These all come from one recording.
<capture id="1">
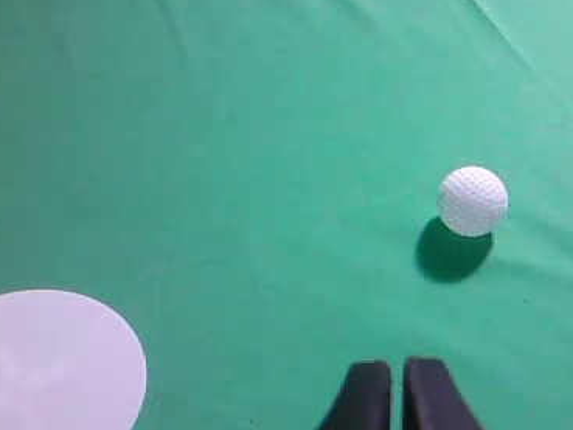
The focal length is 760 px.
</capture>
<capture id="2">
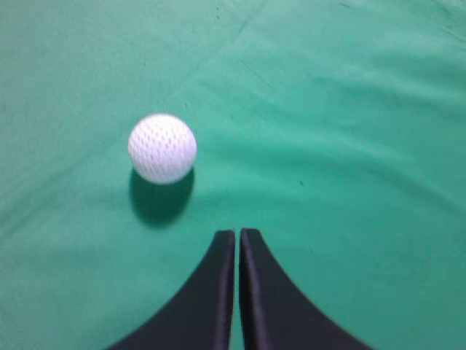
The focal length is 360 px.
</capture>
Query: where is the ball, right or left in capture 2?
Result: Left.
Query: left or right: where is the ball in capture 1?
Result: Right.
